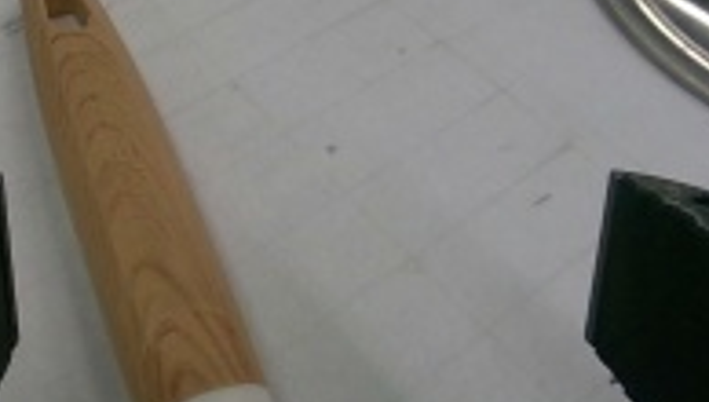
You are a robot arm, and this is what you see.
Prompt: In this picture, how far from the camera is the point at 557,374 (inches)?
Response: About 6.0 in

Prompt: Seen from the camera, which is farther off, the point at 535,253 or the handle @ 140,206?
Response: The point at 535,253

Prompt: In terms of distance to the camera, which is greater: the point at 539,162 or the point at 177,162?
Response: The point at 539,162

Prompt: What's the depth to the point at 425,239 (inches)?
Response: About 6.5 in

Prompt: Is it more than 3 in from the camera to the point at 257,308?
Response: Yes

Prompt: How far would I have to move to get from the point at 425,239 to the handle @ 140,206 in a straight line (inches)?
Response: About 2.3 in

